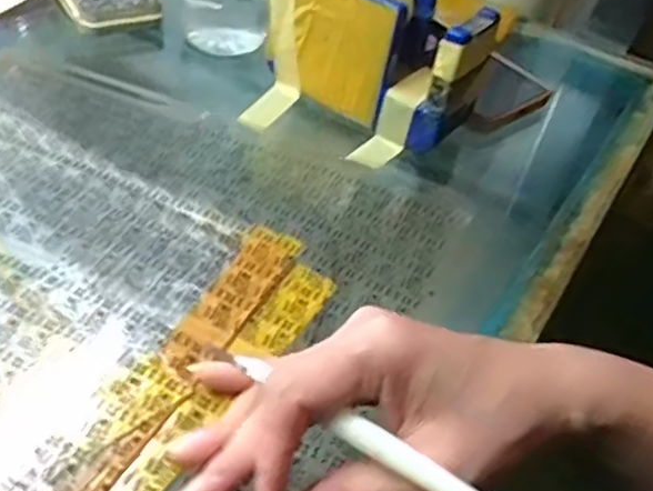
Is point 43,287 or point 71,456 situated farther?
point 43,287

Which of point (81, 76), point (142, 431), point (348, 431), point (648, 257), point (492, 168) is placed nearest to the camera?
point (348, 431)

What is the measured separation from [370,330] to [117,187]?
0.606 feet

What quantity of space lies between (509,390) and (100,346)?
0.165m

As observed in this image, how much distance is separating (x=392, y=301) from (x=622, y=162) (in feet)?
0.684

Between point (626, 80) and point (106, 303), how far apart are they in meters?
0.438

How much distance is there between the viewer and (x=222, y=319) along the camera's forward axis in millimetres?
323

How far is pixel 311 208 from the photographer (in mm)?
383

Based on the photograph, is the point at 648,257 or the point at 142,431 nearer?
the point at 142,431

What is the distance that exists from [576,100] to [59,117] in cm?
41.9

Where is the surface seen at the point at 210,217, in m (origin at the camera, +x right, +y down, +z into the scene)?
(-0.060, -0.015, 0.367)

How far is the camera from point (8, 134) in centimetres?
39.2

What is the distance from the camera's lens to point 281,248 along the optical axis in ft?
1.181

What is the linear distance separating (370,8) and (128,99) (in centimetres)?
15.6

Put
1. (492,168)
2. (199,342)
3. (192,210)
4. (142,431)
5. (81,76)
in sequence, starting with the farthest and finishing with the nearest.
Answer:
(492,168)
(81,76)
(192,210)
(199,342)
(142,431)

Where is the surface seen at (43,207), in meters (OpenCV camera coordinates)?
(-0.142, -0.019, 0.352)

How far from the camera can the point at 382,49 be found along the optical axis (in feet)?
1.383

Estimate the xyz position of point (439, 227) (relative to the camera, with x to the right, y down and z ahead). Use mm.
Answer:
(60, -10, 392)

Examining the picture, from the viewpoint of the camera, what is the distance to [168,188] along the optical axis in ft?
1.248

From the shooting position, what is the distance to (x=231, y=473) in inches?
10.18

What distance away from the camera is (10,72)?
1.444ft

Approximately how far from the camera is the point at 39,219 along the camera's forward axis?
0.346 metres
